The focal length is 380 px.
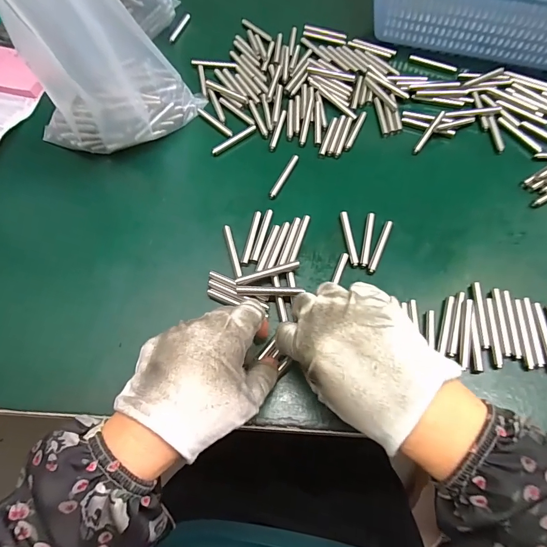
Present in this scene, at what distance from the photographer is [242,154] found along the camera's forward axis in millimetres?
411

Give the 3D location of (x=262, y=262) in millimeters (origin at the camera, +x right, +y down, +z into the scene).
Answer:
(-10, -10, 343)

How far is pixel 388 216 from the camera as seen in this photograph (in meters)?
0.365

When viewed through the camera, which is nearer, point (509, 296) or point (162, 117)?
point (509, 296)

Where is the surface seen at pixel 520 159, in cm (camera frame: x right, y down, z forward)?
(26.3, -12.1, 40.0)

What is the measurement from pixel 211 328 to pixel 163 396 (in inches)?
2.05

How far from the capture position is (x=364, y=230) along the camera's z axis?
357mm

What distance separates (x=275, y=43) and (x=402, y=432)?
48.6 cm

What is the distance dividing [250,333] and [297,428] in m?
0.086

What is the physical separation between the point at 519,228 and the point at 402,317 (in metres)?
0.202

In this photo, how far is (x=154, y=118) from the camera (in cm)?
40.0

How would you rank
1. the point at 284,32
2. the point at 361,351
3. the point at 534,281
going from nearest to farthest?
the point at 361,351, the point at 534,281, the point at 284,32

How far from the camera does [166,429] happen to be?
21.4 centimetres

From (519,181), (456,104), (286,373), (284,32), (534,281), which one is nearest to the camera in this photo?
(286,373)

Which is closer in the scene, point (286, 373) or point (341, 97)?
point (286, 373)

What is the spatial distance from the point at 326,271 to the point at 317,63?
290 mm

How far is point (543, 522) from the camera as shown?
0.604 ft

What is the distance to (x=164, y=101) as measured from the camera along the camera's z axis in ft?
1.346

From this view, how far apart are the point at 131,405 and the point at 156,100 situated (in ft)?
1.046

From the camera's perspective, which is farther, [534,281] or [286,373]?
[534,281]

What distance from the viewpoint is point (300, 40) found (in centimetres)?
49.6

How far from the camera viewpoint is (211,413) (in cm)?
22.7

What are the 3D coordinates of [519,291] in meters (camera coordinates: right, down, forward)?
(0.211, 0.016, 0.323)
